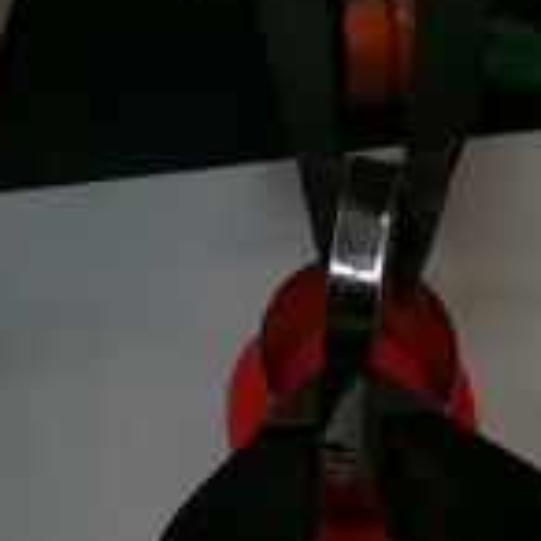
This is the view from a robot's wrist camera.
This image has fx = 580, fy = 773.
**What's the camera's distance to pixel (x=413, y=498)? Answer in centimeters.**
The camera is 10 cm from pixel (x=413, y=498).

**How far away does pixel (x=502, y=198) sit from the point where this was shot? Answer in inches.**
Looks like 8 in.

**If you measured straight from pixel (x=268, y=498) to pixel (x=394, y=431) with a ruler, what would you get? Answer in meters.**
About 0.03 m apart.

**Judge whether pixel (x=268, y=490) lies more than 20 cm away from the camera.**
No.

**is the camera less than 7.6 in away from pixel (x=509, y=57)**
No.

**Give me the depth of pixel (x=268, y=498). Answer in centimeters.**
9 cm from the camera.

